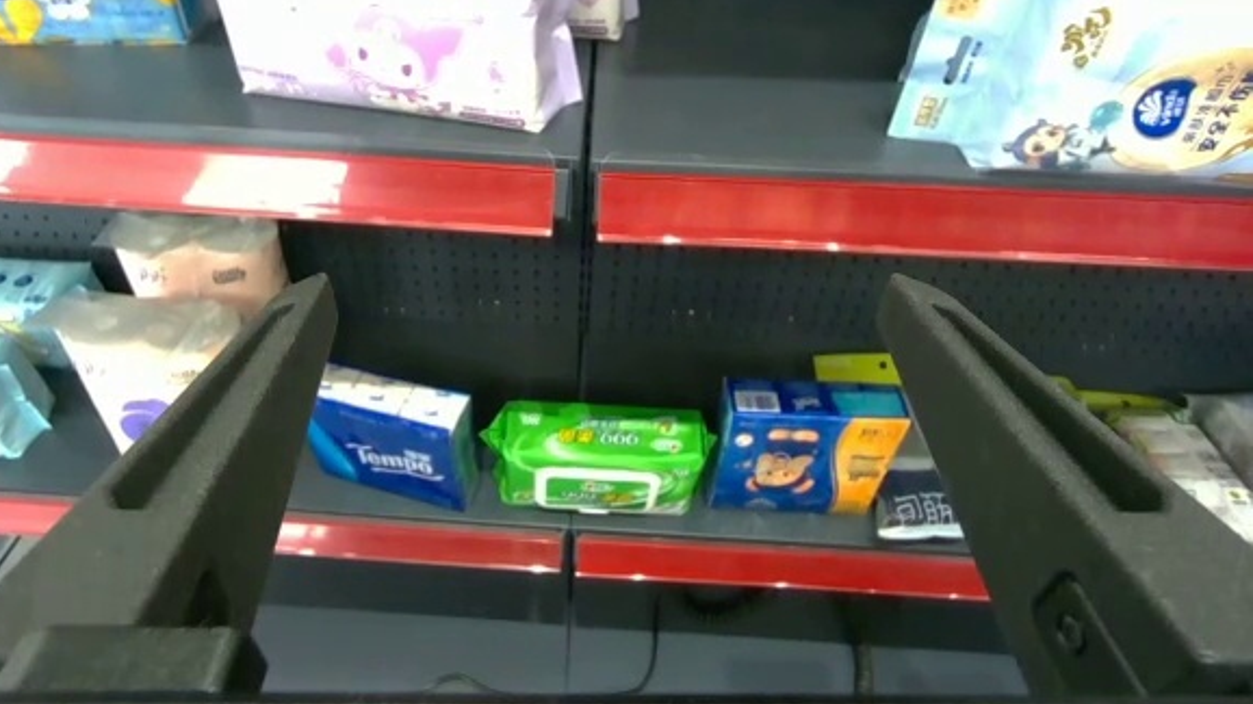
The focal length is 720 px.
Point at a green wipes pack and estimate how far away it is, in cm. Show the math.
Pixel: (595, 458)
Opposite edges: (498, 452), (704, 465)
Span in the image = √((704 - 498)² + (465 - 452)²) = 206 px
Actual span ≈ 18.1 cm
Distance = focal length × actual span / span in the image = 720 × 18.1 / 206 = 63.3 cm
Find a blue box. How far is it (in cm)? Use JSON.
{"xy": [393, 442], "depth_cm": 60.8}
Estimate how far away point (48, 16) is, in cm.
48.8
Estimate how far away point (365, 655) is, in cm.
93.0
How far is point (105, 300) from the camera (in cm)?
59.4
